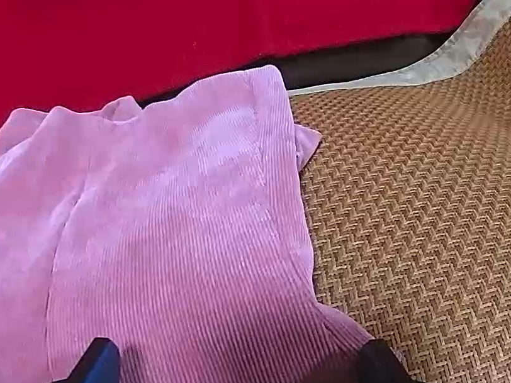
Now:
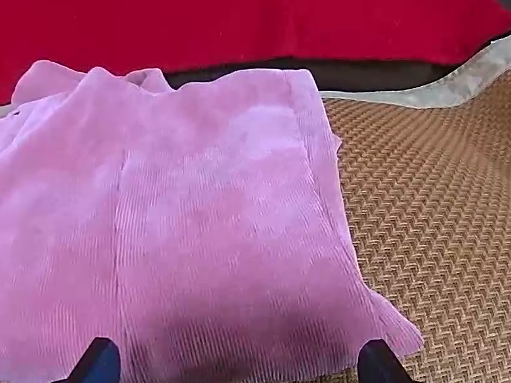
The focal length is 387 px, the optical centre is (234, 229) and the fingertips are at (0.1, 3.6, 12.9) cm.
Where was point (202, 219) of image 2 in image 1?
[139, 248]
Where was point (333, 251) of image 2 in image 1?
[279, 267]
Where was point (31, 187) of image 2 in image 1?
out of view
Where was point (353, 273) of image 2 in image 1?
[300, 288]
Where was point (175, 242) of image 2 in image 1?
[108, 276]
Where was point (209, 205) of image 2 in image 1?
[149, 231]
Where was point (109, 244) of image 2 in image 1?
[46, 285]
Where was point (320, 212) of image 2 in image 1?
[267, 223]
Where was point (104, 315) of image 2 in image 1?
[35, 362]
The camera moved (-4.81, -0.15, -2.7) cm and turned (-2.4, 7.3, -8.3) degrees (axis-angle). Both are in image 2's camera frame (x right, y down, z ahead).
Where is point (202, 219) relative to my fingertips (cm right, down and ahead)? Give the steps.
In image 1: (139, 248)
Lens distortion: small
Without the rotation = (139, 248) rotated by (2.4, -7.3, 8.3) degrees = (84, 214)
Shift in x = 84 - 202 = -118 px
Pixels from centre = 84 - 234 = -150 px
Depth = (focal length × move right - pixels from centre × move ahead) / shift = (387 × (-4.81) - (-150) × (-2.7)) / (-118) = (-1861.47 - 405) / (-118) = -2266.47 / (-118) = 19.2 cm
Right of the camera = (x - centre x) × depth / focal length = (202 - 234) × 19.2 / 387 = -1.6 cm
Down from the camera = (y - centre y) × depth / focal length = (219 - 229) × 19.2 / 387 = -0.5 cm
Offset = (right, down, depth) - fingertips = (-1.6, -0.5, 19.2) - (0.1, 3.6, 12.9) = (-1.7, -4.1, 6.3) cm
Would the fingertips close on that exact spot? no
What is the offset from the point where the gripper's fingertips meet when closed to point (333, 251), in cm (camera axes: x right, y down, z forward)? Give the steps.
In image 1: (279, 267)
Lens distortion: small
Without the rotation = (279, 267) rotated by (2.4, -7.3, 8.3) degrees = (225, 253)
Shift in x = 225 - 333 = -108 px
Pixels from centre = 225 - 234 = -9 px
Depth = (focal length × move right - pixels from centre × move ahead) / shift = (387 × (-4.81) - (-9) × (-2.7)) / (-108) = (-1861.47 - 24.3) / (-108) = -1885.77 / (-108) = 17.5 cm
Right of the camera ≈ 4.6 cm
Down from the camera ≈ 1.0 cm
Offset = (right, down, depth) - fingertips = (4.6, 1.0, 17.5) - (0.1, 3.6, 12.9) = (4.5, -2.6, 4.6) cm
Would the fingertips close on that exact spot? no
